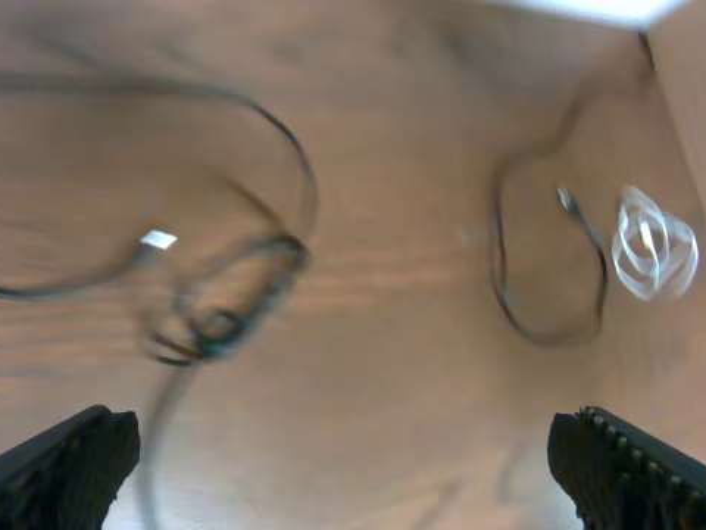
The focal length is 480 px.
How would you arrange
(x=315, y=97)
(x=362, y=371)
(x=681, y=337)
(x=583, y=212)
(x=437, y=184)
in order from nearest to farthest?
(x=362, y=371) → (x=315, y=97) → (x=437, y=184) → (x=583, y=212) → (x=681, y=337)

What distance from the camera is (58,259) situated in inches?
12.60

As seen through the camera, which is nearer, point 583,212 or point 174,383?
point 174,383

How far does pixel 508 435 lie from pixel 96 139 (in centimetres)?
45.4

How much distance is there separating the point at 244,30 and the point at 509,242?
0.349 meters

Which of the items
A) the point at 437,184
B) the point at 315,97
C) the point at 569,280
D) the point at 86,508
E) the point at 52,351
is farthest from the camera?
the point at 569,280

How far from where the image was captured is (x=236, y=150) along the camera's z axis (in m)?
0.401

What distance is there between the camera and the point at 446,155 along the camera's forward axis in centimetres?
51.9

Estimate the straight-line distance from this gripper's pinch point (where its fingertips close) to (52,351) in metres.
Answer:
0.289

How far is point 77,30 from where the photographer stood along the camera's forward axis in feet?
1.173

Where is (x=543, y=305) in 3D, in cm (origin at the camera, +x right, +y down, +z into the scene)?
(21.6, 4.6, 54.4)

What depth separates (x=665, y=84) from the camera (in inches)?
31.33

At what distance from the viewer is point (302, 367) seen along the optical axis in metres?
0.390

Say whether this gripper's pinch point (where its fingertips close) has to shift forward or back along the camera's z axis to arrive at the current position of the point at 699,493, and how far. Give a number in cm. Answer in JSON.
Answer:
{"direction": "back", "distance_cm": 3.0}

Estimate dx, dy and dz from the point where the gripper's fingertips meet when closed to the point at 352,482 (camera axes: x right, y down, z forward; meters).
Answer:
(0.001, 0.144, 0.294)

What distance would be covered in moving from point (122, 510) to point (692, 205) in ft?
2.838

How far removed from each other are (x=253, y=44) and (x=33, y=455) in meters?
0.427

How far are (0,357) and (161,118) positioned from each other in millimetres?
203

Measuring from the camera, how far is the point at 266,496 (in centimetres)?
35.5

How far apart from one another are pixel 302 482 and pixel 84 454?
12.42 inches

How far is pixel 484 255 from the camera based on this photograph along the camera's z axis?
51.6 centimetres

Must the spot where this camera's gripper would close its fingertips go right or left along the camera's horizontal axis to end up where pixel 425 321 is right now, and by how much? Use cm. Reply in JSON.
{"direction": "right", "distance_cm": 7.1}

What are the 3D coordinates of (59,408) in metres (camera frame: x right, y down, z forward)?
(-0.189, 0.092, 0.303)

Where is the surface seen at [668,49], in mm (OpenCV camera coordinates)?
(518, -354, 783)

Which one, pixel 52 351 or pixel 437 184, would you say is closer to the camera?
pixel 52 351

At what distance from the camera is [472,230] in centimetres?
51.5

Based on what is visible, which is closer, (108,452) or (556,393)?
(108,452)
